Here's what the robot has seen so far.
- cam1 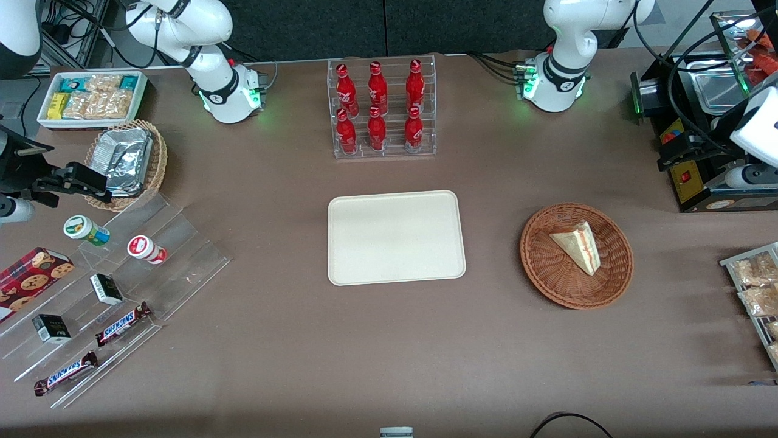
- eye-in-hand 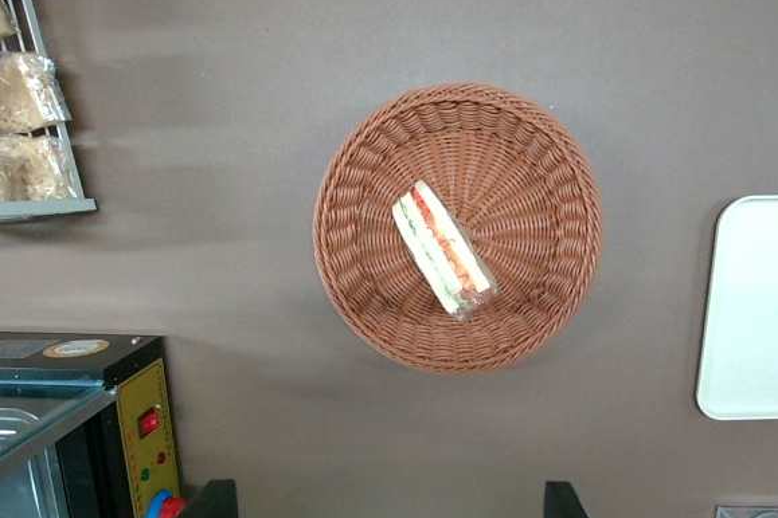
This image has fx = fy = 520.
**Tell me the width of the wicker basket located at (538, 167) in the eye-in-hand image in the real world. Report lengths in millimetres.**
292 mm

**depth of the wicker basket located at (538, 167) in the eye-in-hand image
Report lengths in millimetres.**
549 mm

